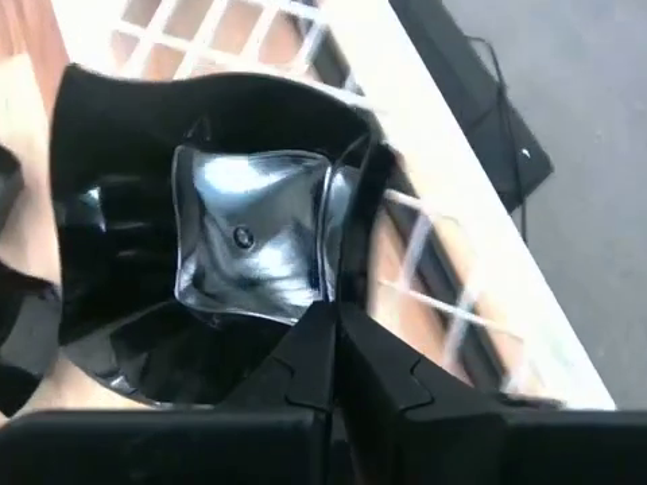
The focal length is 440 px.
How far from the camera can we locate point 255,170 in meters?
0.138

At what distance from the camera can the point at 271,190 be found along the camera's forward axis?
137 millimetres

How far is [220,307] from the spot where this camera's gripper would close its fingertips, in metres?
0.045

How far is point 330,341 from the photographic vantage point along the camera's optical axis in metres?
0.082

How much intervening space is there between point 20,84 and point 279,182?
373 millimetres

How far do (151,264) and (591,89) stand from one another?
1471mm

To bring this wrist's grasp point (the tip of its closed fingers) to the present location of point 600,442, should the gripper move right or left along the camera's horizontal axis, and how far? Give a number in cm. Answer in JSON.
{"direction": "right", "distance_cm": 2.1}

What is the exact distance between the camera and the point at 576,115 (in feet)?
4.175

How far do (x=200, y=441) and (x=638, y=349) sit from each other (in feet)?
4.474

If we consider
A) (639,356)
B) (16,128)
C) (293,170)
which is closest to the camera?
(293,170)

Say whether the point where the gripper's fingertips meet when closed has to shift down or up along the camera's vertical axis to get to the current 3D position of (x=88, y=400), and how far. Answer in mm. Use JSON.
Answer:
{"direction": "down", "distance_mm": 98}

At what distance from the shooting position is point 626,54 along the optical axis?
130.8 centimetres

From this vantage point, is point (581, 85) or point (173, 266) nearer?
point (173, 266)

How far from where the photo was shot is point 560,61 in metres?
1.308

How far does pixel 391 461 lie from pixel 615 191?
1399 mm

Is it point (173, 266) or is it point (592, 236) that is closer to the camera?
point (173, 266)

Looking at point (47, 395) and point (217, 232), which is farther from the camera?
point (47, 395)

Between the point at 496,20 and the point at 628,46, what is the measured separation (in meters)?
0.371

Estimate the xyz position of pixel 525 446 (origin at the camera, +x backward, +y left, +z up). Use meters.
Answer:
(-0.037, -0.016, -0.017)

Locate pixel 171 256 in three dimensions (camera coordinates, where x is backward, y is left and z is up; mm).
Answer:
(-141, 50, -5)

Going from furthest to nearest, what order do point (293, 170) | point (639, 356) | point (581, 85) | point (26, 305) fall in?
point (581, 85) > point (639, 356) > point (26, 305) > point (293, 170)

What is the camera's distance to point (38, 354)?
0.972 ft

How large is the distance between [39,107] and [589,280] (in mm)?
1247

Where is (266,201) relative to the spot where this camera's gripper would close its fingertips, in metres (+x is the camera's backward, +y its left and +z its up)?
(-0.028, 0.020, 0.032)

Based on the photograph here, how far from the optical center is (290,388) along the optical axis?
63 mm

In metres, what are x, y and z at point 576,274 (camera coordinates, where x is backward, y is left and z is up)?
(-1.172, -0.648, -0.082)

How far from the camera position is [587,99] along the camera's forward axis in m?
1.283
